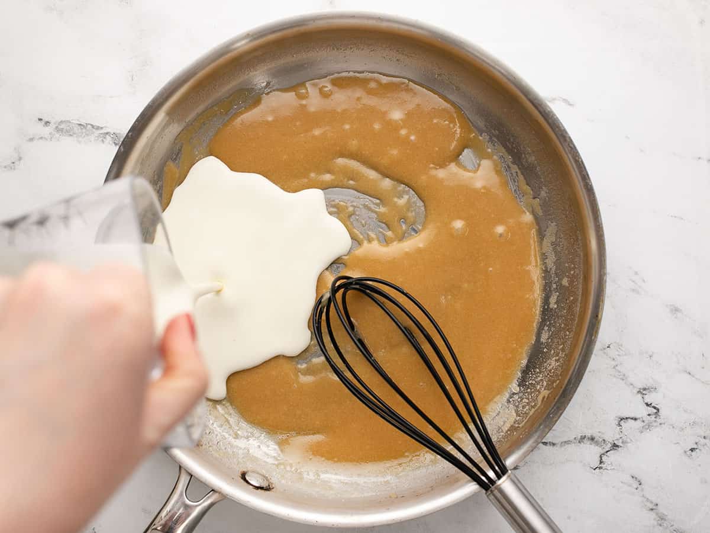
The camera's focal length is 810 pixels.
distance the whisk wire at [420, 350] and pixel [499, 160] roughly 11.8 centimetres
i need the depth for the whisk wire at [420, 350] roughly 41.6 centimetres
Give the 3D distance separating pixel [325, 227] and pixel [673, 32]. roughly 22.0 centimetres
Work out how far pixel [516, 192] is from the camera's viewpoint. roughly 45.2 centimetres
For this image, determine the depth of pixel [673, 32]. roughly 44.9 centimetres
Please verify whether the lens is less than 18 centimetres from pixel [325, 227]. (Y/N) N
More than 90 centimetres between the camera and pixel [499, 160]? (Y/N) N
